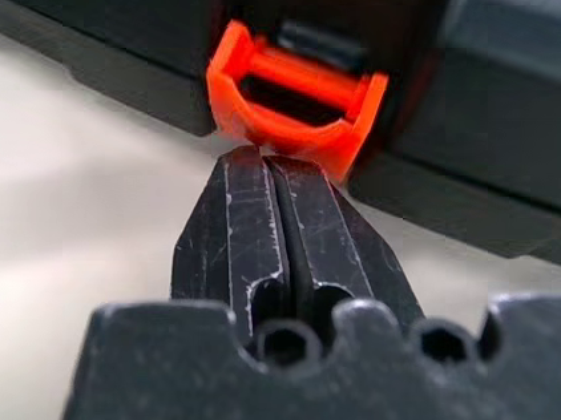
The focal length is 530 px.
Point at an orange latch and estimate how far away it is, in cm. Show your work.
Pixel: (331, 144)
Edge pixels: (208, 72), (369, 130)
Size in pixels = √((369 − 208)² + (130 − 72)²) = 171 px
Real size ≈ 2.8 cm
Distance from the camera = focal length × real size ÷ size in pixels = 530 × 2.8 ÷ 171 = 8.7 cm
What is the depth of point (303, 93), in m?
0.088
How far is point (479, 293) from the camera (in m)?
0.107
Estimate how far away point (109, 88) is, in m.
0.136
